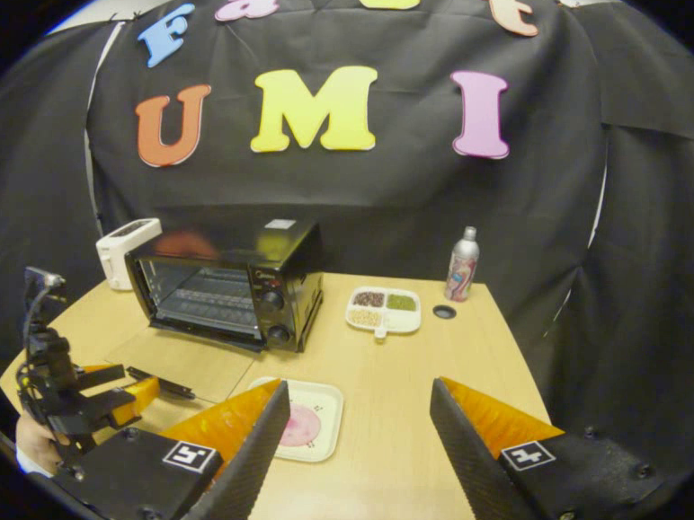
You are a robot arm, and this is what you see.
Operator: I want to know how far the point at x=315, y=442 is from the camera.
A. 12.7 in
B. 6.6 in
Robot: A. 12.7 in
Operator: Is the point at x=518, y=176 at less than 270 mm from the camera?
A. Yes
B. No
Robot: B. No
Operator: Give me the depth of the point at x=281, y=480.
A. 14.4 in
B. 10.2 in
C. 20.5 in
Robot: B. 10.2 in
